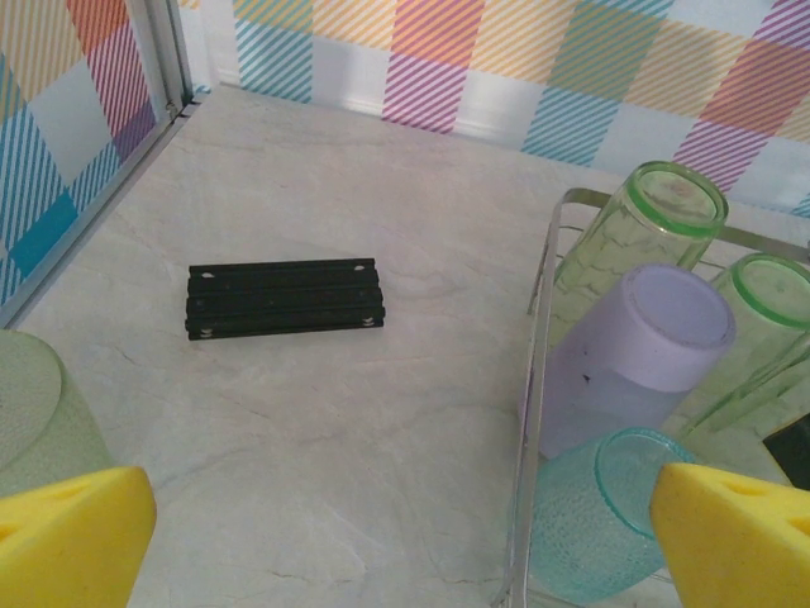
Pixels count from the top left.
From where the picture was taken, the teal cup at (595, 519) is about 0.22 meters away.
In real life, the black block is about 0.15 meters long.
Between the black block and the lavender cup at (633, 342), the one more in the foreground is the lavender cup.
